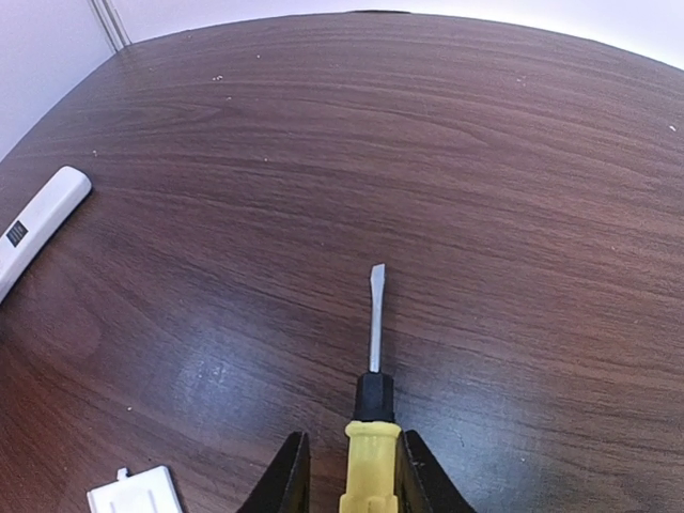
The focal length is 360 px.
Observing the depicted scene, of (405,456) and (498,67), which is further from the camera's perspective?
(498,67)

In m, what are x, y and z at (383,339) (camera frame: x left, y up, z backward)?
(-0.015, -0.035, -0.145)

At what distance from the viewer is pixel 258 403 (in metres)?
0.136

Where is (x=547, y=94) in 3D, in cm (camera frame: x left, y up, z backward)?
(-15.5, 12.4, -23.3)

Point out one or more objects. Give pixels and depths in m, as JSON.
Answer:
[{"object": "screwdriver", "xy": [374, 395], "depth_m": 0.116}, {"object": "remote control", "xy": [39, 227], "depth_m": 0.202}]

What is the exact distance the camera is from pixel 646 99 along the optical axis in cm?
22.5

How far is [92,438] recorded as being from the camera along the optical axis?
0.426 feet

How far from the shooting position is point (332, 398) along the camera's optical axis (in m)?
0.134

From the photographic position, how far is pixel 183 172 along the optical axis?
9.00 inches

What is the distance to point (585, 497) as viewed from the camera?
0.094 metres

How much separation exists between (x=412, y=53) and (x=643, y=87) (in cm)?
23.0

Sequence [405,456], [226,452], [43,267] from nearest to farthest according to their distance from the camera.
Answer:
[405,456] < [226,452] < [43,267]

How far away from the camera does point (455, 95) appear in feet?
0.786

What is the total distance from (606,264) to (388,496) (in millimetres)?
146

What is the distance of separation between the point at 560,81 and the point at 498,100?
0.255ft

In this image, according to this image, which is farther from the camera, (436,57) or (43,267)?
(436,57)

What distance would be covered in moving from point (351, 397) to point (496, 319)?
0.224 feet

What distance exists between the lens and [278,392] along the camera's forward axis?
138 millimetres
